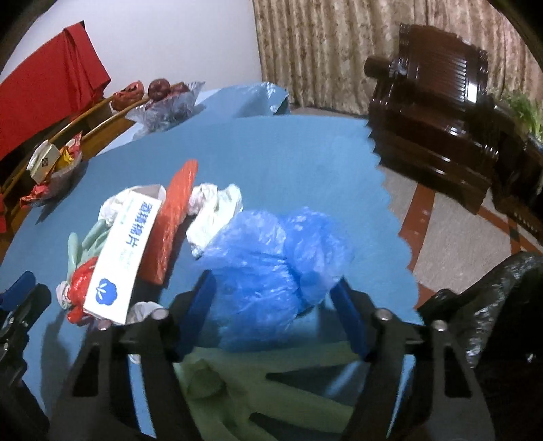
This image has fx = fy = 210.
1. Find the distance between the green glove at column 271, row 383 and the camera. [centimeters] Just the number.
9.1
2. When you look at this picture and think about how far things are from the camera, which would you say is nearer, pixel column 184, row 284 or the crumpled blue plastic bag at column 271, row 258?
crumpled blue plastic bag at column 271, row 258
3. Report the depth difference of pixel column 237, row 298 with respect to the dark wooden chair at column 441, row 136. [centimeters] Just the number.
-57.8
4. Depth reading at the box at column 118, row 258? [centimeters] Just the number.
11.1
